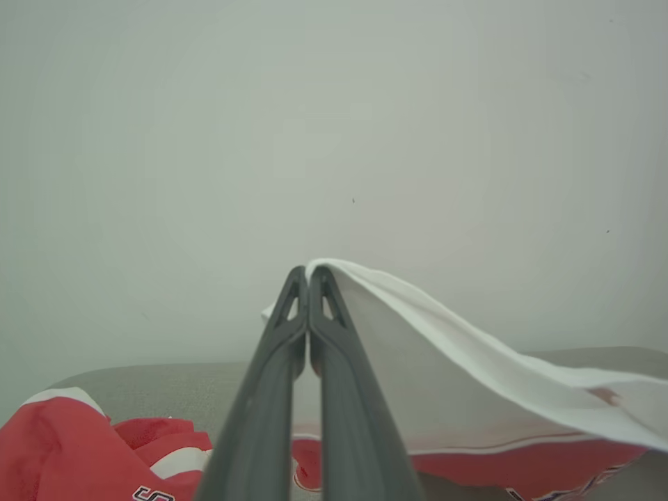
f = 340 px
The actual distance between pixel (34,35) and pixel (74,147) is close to 18.7 centimeters.
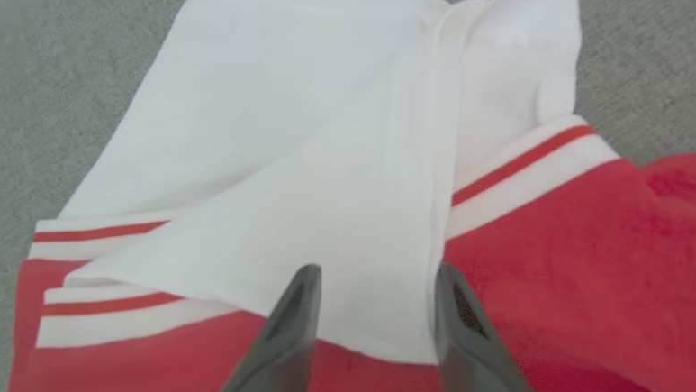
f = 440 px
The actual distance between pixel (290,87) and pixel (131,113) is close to 6.1 centimeters.
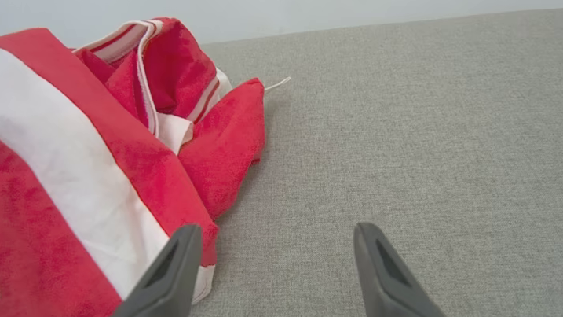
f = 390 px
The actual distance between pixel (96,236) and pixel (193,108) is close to 11.6 centimeters.
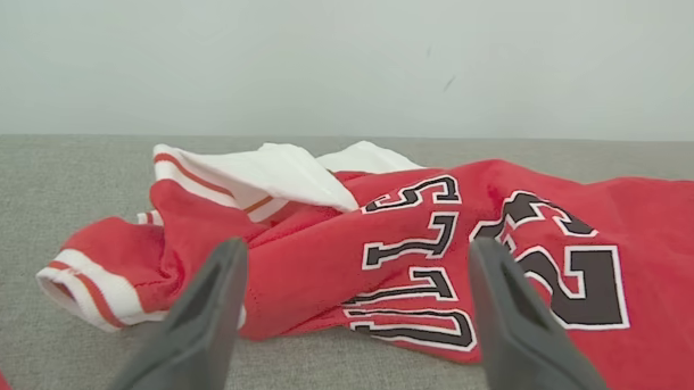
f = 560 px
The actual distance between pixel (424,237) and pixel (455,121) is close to 42.9 centimeters.
